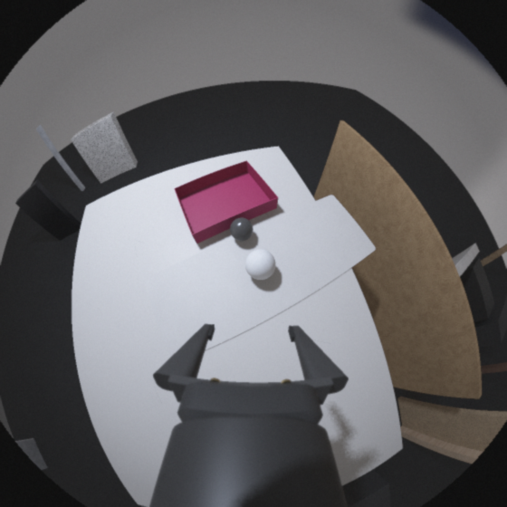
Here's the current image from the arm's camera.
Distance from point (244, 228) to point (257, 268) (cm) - 10.3 centimeters
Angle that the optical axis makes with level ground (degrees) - 65°
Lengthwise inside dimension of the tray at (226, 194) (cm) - 23.7 centimeters
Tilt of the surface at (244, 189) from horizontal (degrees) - 0°
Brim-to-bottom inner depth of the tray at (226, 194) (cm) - 4.5 centimeters
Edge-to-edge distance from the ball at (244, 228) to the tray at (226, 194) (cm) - 0.7 centimeters
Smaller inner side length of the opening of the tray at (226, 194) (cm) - 18.0 centimeters
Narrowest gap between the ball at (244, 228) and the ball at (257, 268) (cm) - 4.1 centimeters
